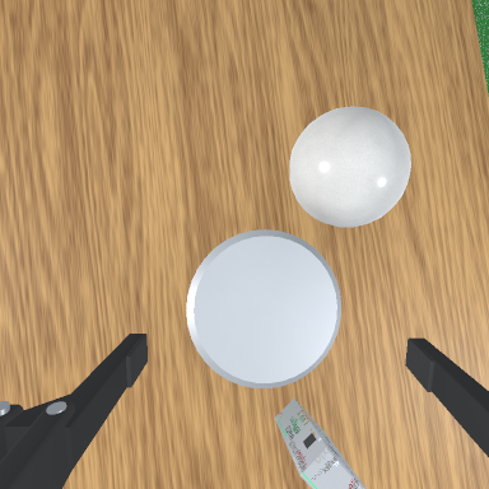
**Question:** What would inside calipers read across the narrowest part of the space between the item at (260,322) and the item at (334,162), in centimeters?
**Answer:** approx. 1.5 centimetres

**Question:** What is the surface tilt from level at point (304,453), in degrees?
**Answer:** approx. 90 degrees

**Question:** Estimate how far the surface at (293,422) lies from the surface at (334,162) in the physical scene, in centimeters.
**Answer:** approx. 14.2 centimetres

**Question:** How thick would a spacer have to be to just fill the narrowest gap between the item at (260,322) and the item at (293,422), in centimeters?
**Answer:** approx. 2.1 centimetres

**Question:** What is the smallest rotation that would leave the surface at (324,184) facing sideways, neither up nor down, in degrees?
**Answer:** approx. 38 degrees

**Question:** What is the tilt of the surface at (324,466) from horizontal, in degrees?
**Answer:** approx. 1 degree

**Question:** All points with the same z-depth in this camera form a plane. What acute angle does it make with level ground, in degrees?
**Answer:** approx. 8 degrees

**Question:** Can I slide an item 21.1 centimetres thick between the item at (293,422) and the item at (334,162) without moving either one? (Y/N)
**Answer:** N

